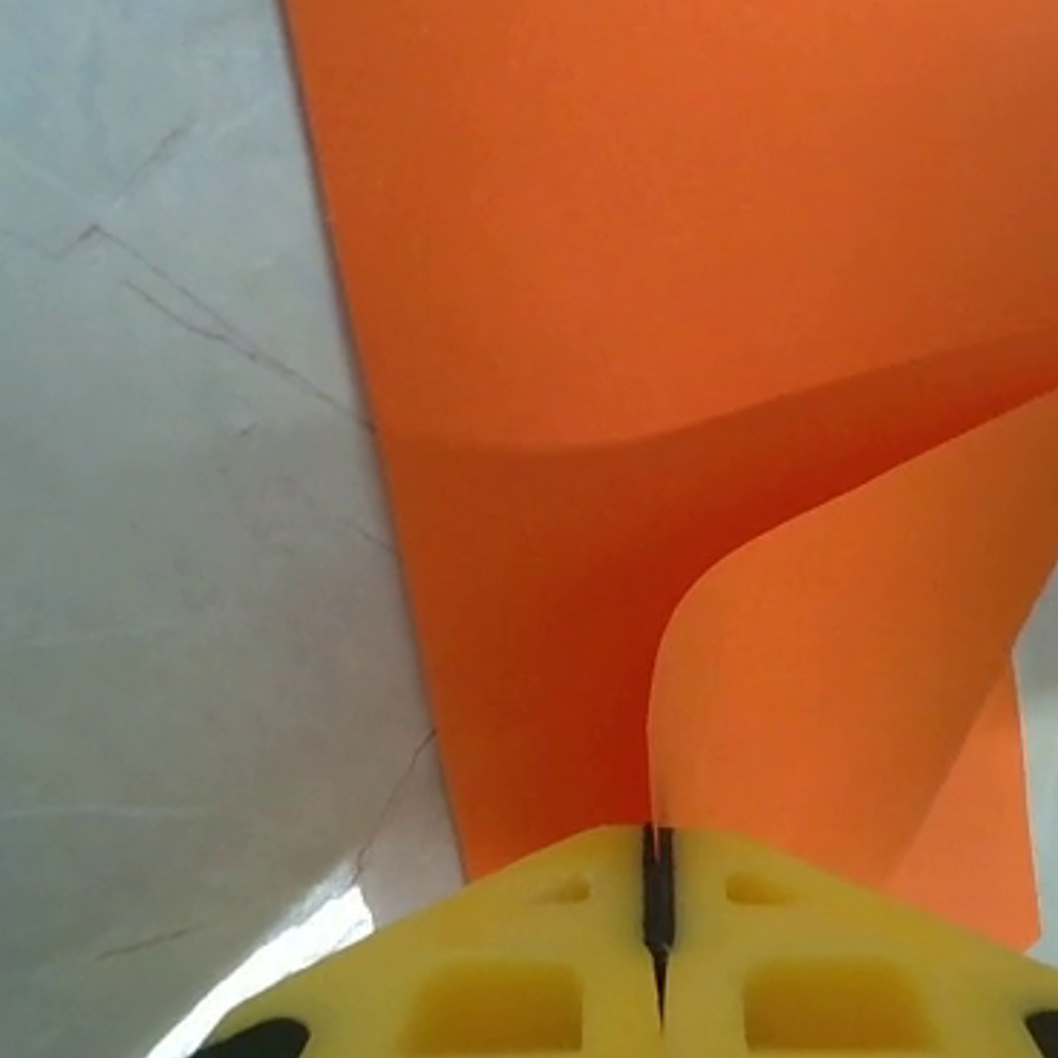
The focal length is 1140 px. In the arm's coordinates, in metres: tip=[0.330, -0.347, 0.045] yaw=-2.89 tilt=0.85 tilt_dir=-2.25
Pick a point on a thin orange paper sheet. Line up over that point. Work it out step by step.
Thin orange paper sheet: at (696, 145)
Going straight down, the gripper lands at: (499, 829)
Gap right in the picture ≈ 0.023 m
Gap up in the picture ≈ 0.070 m
Picture right, in the arm's axes = (cos(yaw), sin(yaw)) = (cos(-2.89), sin(-2.89)) = (-0.969, -0.249)
Picture up, in the arm's axes = (-sin(yaw), cos(yaw)) = (0.249, -0.969)
Move = gap right × picture right + gap up × picture up = 0.023 × (-0.969, -0.249) + 0.070 × (0.249, -0.969) = (-0.005, -0.074) m
Target = tip + move = (0.330, -0.347) + (-0.005, -0.074) = (0.325, -0.421) m
Distance to move = √((-0.005)² + (-0.074)²) = 0.074 m
Lined up before the move (within 0.02 m)? 0.074 ≥ 0.02, so no
